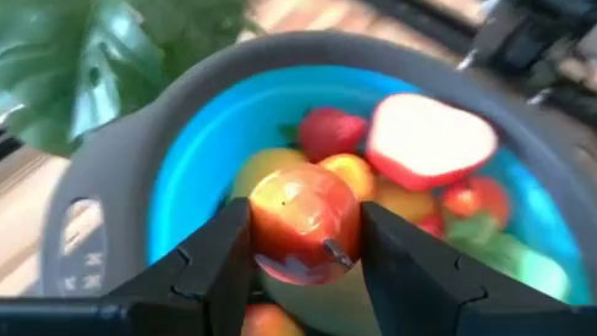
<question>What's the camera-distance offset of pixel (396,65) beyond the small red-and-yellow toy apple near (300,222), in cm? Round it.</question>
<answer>12 centimetres</answer>
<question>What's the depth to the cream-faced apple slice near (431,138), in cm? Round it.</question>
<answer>19 centimetres</answer>
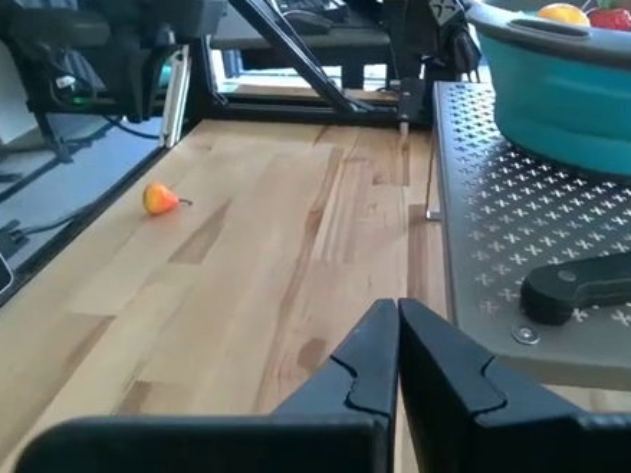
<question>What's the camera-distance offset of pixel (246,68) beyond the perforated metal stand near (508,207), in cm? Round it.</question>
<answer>75 centimetres</answer>
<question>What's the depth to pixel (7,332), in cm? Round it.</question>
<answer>36 centimetres</answer>
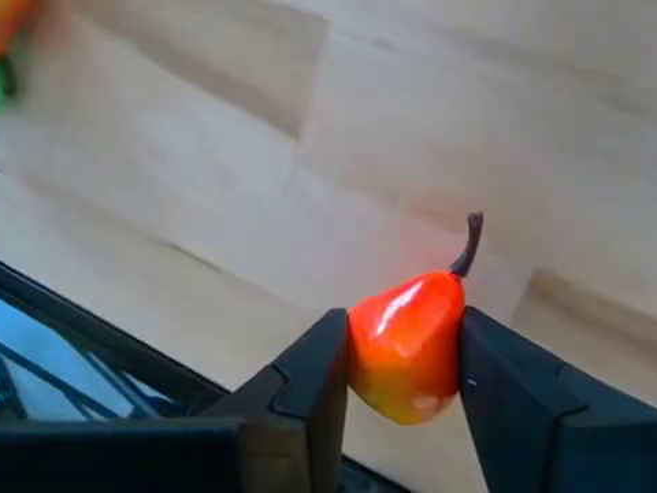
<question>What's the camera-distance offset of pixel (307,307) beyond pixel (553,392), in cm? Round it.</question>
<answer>7 centimetres</answer>
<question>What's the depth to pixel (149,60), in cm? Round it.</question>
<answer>13 centimetres</answer>
